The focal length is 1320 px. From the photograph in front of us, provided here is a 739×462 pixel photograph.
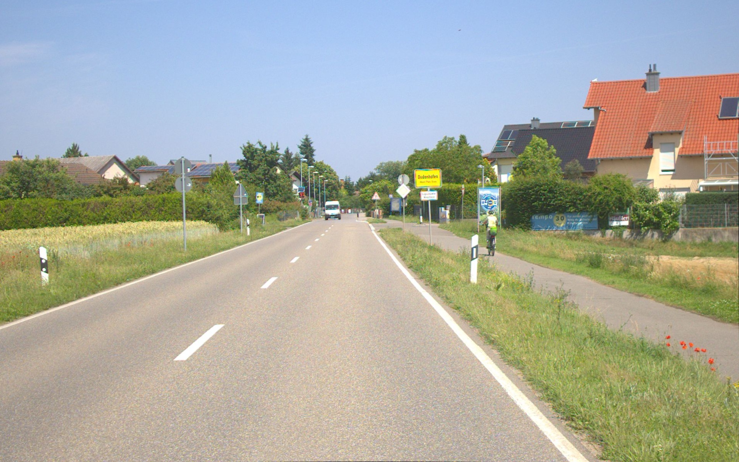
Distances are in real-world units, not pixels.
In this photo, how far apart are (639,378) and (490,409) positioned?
1.83 meters

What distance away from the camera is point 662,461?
7.17 m

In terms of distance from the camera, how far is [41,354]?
14.2 m

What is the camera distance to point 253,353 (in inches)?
541

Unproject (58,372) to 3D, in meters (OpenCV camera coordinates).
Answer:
(-2.91, 1.37, 12.47)

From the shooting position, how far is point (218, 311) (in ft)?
62.6

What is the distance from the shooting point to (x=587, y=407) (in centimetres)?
937

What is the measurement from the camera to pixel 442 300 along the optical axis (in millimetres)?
21129

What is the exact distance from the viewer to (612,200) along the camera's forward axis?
7397 centimetres

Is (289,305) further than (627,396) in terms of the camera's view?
Yes

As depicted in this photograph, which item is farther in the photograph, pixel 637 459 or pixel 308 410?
pixel 308 410

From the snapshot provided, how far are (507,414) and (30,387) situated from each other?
170 inches

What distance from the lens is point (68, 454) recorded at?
317 inches

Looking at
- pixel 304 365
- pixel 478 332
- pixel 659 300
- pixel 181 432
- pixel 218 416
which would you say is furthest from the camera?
pixel 659 300

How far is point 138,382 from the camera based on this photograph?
37.5 ft

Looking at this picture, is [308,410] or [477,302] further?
[477,302]

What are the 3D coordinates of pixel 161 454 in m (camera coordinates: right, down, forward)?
(-1.27, 1.40, 8.14)

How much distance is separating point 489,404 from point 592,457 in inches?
86.6

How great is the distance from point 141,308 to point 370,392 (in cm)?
1030

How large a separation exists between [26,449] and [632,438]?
3.76 m

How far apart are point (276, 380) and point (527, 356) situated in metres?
2.53

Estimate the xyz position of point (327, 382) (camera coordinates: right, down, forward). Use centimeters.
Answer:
(-34, 134, 1140)

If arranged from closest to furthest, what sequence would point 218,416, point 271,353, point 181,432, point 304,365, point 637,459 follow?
point 637,459 → point 181,432 → point 218,416 → point 304,365 → point 271,353
